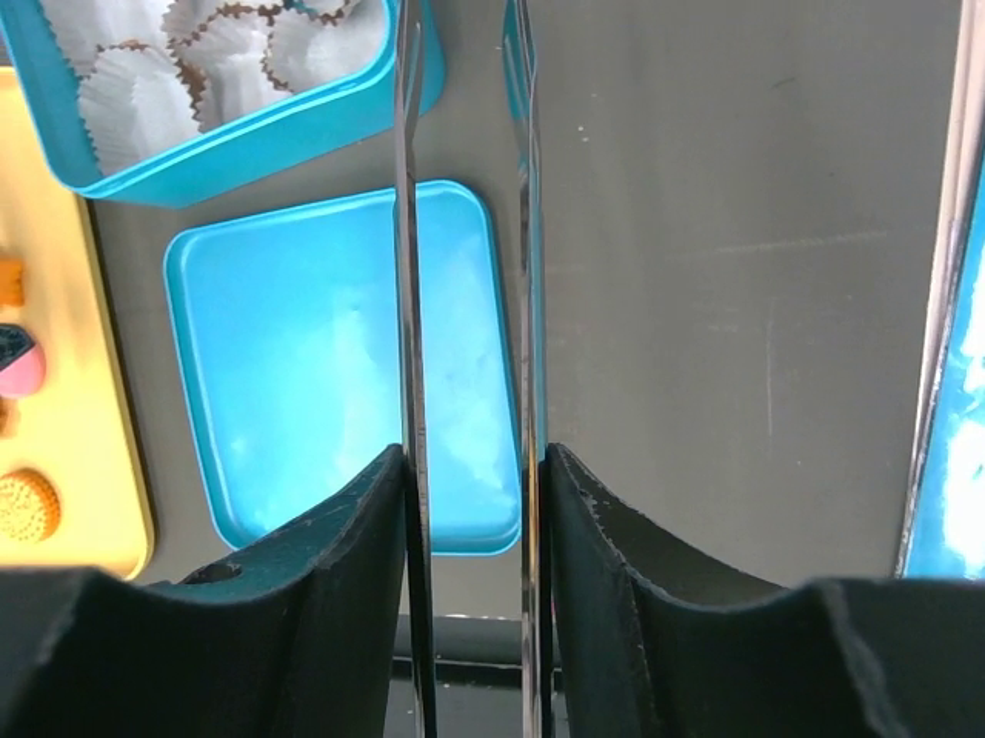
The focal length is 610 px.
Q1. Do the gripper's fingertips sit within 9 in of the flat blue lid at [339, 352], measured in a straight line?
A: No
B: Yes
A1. B

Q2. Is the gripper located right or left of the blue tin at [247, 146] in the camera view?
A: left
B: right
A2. B

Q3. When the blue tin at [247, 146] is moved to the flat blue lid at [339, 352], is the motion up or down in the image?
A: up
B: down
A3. B

